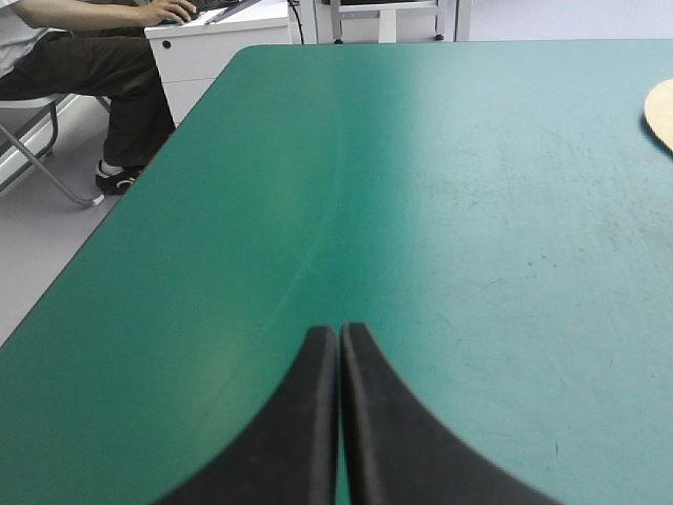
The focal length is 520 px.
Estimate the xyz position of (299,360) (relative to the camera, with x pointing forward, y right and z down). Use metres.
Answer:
(0.099, -0.007, 0.020)

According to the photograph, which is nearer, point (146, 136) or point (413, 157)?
point (413, 157)

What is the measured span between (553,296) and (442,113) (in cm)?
27.7

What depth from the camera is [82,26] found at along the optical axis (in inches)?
58.67

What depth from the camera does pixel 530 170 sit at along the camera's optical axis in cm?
48.2

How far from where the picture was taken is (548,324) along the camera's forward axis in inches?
13.74

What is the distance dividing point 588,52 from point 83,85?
4.106ft

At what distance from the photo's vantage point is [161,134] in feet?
5.03

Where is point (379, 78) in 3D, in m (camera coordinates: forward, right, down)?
(0.646, 0.054, -0.219)

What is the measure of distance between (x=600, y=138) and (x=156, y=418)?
0.47 meters

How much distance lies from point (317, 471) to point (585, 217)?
41.8cm

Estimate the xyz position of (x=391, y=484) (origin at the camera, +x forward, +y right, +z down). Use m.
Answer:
(0.062, 0.006, 0.027)

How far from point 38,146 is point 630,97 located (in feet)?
5.84

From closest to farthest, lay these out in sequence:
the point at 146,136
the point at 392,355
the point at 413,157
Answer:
the point at 392,355, the point at 413,157, the point at 146,136

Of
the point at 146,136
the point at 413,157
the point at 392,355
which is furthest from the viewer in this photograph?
the point at 146,136

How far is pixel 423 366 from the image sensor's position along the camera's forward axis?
1.082ft

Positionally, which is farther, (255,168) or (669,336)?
(255,168)

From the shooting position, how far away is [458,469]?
0.07 metres

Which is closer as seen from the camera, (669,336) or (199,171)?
(669,336)

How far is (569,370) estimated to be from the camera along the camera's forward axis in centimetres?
32.3

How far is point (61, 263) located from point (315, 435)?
150.1 cm

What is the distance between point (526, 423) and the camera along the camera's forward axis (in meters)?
0.30

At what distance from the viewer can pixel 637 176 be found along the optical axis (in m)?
0.47
